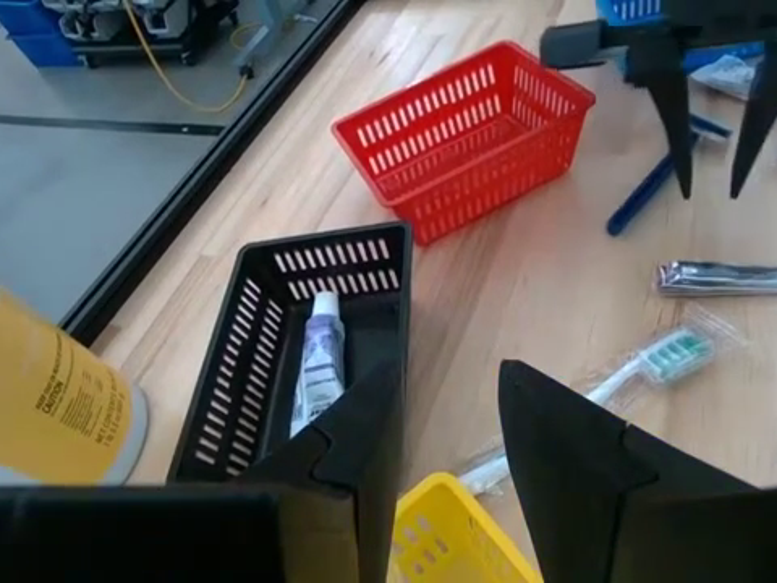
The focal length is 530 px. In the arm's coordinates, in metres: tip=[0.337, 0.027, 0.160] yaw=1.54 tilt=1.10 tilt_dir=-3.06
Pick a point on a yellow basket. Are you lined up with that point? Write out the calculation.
Yellow basket: at (454, 548)
Going straight down, the gripper lands at: (501, 547)
Offset right in the image ≈ -0.022 m
Offset up in the image ≈ 0.010 m
Image right, in the arm's axes = (cos(yaw), sin(yaw)) = (cos(1.54), sin(1.54)) = (0.031, 1.000)
Image up, in the arm's axes = (-sin(yaw), cos(yaw)) = (-1.000, 0.031)
Move = offset right × image right + offset up × image up = -0.022 × (0.031, 1.000) + 0.010 × (-1.000, 0.031) = (-0.011, -0.022) m
New position = tip + move = (0.337, 0.027) + (-0.011, -0.022) = (0.326, 0.005) m
Distance to move = √((-0.011)² + (-0.022)²) = 0.025 m
Lined up (within 0.02 m)? 0.025 ≥ 0.02, so no
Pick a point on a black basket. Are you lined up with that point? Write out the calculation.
Black basket: at (353, 261)
Going straight down, the gripper lands at: (501, 547)
Offset right in the image ≈ -0.071 m
Offset up in the image ≈ 0.177 m
Image right, in the arm's axes = (cos(yaw), sin(yaw)) = (cos(1.54), sin(1.54)) = (0.031, 1.000)
Image up, in the arm's axes = (-sin(yaw), cos(yaw)) = (-1.000, 0.031)
Move = offset right × image right + offset up × image up = -0.071 × (0.031, 1.000) + 0.177 × (-1.000, 0.031) = (-0.179, -0.066) m
New position = tip + move = (0.337, 0.027) + (-0.179, -0.066) = (0.158, -0.039) m
Distance to move = √((-0.179)² + (-0.066)²) = 0.191 m
Lined up (within 0.02 m)? 0.191 ≥ 0.02, so no
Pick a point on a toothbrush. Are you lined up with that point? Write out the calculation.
Toothbrush: at (680, 353)
Going straight down, the gripper lands at: (501, 547)
Offset right in the image ≈ 0.096 m
Offset up in the image ≈ 0.093 m
Image right, in the arm's axes = (cos(yaw), sin(yaw)) = (cos(1.54), sin(1.54)) = (0.031, 1.000)
Image up, in the arm's axes = (-sin(yaw), cos(yaw)) = (-1.000, 0.031)
Move = offset right × image right + offset up × image up = 0.096 × (0.031, 1.000) + 0.093 × (-1.000, 0.031) = (-0.090, 0.099) m
New position = tip + move = (0.337, 0.027) + (-0.090, 0.099) = (0.247, 0.126) m
Distance to move = √((-0.090)² + 0.099²) = 0.134 m
Lined up (within 0.02 m)? 0.134 ≥ 0.02, so no
